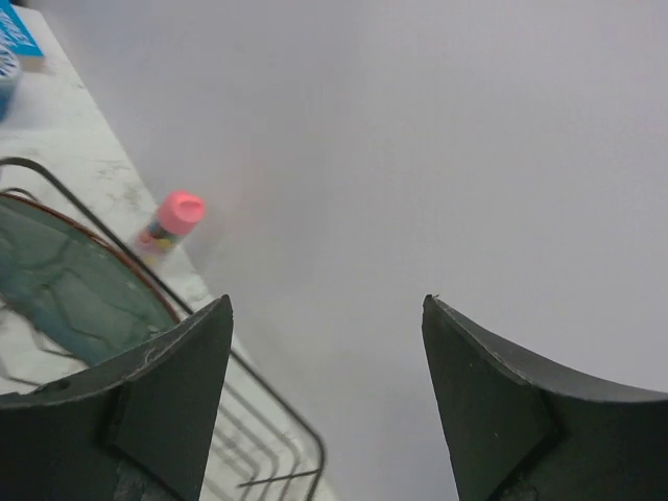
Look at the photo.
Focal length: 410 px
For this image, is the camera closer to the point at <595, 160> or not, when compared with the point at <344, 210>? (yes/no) Yes.
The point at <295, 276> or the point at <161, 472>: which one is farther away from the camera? The point at <295, 276>.
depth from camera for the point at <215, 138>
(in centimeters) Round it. 48 centimetres.
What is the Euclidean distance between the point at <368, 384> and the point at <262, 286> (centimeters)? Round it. 17 centimetres.
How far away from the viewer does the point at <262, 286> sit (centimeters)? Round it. 51 centimetres.
